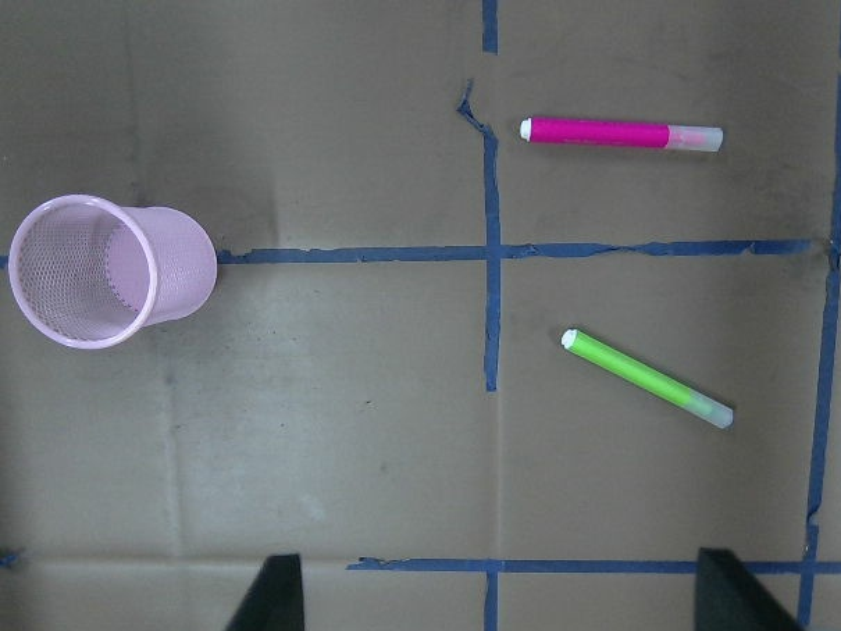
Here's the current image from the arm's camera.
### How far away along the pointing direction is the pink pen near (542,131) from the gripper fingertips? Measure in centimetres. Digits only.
29

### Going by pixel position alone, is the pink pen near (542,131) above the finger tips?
yes

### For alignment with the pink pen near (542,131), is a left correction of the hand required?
no

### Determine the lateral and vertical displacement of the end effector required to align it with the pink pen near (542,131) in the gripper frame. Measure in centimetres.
right by 5; up by 17

